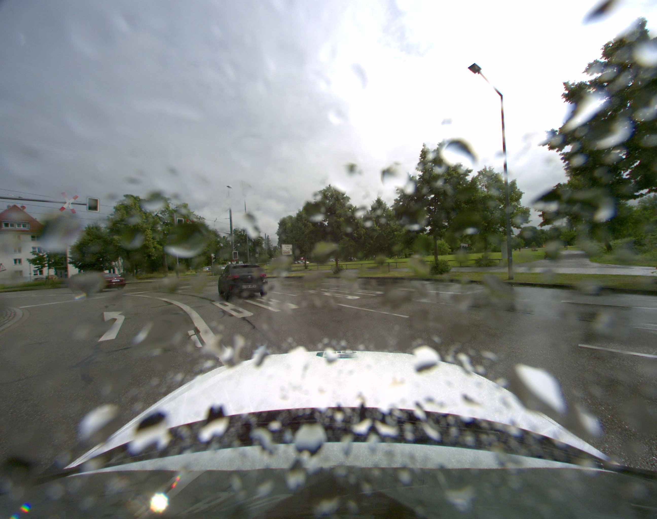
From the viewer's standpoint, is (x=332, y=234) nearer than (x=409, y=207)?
No

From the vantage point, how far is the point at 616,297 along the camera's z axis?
741cm

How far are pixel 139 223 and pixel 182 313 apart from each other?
3312 cm

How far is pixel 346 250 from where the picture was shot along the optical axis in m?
69.7

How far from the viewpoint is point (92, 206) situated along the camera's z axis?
16.9 meters

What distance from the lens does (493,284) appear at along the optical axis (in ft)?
39.8

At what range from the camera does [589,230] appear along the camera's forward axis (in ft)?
105

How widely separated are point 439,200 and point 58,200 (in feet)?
80.5

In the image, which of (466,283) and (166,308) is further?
(466,283)

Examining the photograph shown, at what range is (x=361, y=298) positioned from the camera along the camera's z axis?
949 cm

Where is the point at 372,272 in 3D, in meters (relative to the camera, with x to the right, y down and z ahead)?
(3.91, 1.37, 24.25)

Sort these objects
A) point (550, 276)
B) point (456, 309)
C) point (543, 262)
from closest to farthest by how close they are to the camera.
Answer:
point (456, 309), point (550, 276), point (543, 262)

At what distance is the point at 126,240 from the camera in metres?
30.9

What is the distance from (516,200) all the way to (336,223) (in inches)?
611

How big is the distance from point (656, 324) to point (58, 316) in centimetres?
1621

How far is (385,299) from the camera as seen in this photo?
8.95 m

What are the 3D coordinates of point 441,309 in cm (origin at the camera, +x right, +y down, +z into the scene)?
(302, 142, 687)

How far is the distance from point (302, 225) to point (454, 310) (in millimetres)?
33551

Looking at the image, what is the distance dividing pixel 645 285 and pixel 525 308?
6.10 m

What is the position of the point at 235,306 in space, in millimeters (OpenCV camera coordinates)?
(-3826, 1856, 9639)

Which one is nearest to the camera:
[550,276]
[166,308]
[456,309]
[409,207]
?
[456,309]

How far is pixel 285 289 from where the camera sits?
35.2 feet

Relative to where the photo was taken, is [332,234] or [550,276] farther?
[332,234]
